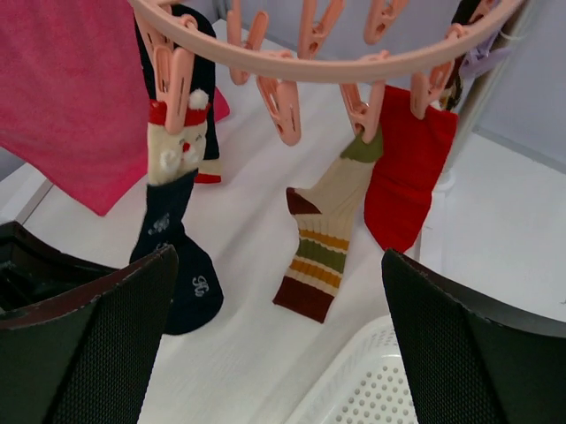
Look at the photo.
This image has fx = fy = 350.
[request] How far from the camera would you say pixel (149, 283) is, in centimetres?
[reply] Approximately 11.6 centimetres.
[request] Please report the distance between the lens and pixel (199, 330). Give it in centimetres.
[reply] Approximately 44.5 centimetres.
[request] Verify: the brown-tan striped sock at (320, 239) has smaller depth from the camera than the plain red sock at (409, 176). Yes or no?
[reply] No.
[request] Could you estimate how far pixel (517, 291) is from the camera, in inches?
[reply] Approximately 17.6 inches.
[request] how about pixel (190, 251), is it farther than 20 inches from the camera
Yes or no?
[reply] No.
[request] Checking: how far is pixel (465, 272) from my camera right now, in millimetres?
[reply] Approximately 463 millimetres.
